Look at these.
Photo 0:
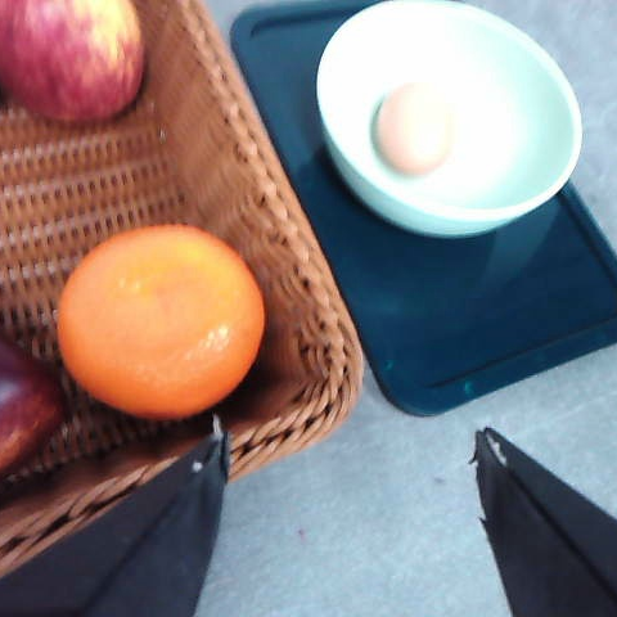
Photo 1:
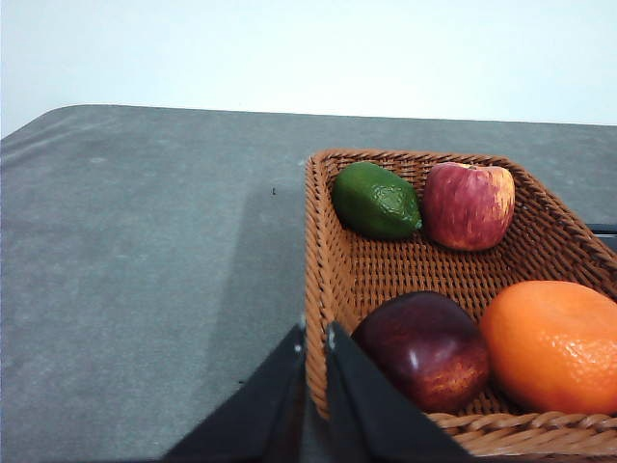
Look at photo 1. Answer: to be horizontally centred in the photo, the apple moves left.
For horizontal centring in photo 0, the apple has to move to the right.
